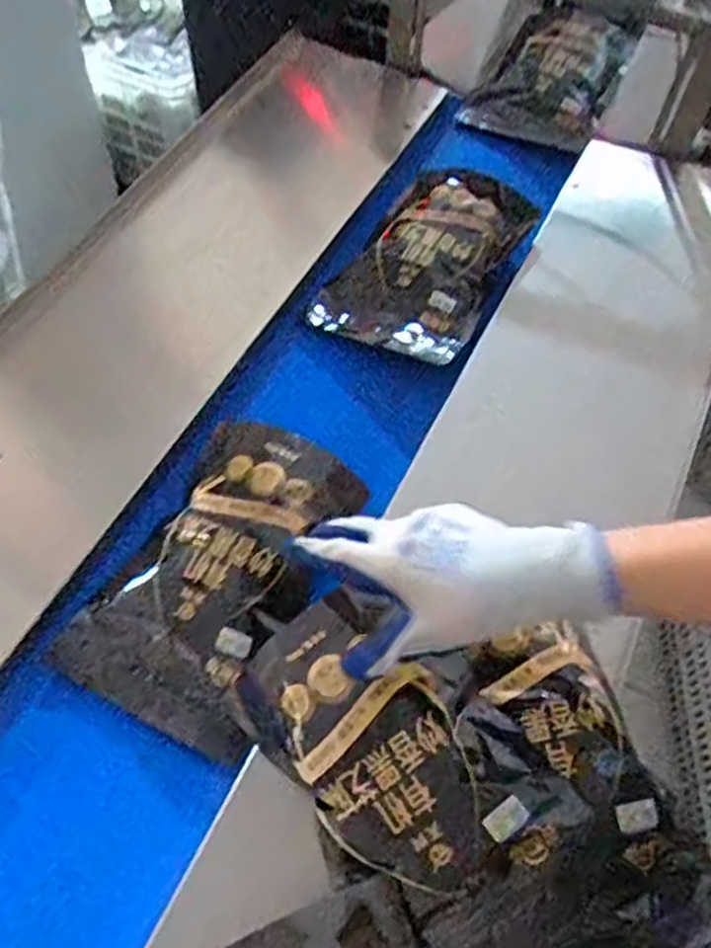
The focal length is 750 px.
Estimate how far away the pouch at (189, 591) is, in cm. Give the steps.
Opposite edges: (304, 438), (137, 719)
Physical size ≈ 27.0 cm
Apparent size = √((304 − 137)² + (719 − 438)²) = 327 px
Distance from the camera = focal length × physical size / apparent size = 750 × 27.0 / 327 = 61.9 cm
